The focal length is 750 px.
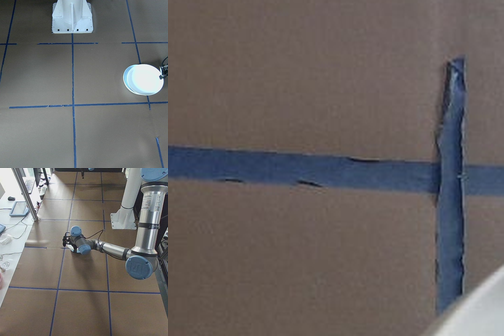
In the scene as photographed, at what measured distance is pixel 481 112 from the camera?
24.3cm

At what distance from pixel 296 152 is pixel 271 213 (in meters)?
0.020

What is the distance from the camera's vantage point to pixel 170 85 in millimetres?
216

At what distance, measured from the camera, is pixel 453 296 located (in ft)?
0.747

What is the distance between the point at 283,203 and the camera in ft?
0.717

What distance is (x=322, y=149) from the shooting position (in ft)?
0.739

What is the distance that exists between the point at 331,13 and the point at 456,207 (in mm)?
70

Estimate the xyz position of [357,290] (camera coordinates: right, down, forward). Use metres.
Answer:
(0.006, 0.036, 0.220)

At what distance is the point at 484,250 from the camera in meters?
0.234

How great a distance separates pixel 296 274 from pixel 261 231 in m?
0.016

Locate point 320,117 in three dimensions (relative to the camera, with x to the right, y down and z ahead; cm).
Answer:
(-0.5, -1.5, 22.7)

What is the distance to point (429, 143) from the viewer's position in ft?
0.773

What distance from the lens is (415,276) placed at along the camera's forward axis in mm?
226

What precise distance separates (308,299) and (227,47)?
3.03 inches

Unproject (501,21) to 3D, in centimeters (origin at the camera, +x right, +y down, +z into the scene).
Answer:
(5.2, -4.5, 25.1)

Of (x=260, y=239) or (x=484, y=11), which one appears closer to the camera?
(x=260, y=239)

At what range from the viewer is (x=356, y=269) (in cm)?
22.1

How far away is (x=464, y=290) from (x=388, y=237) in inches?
1.13

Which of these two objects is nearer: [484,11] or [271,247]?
[271,247]

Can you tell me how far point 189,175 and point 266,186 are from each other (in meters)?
0.022
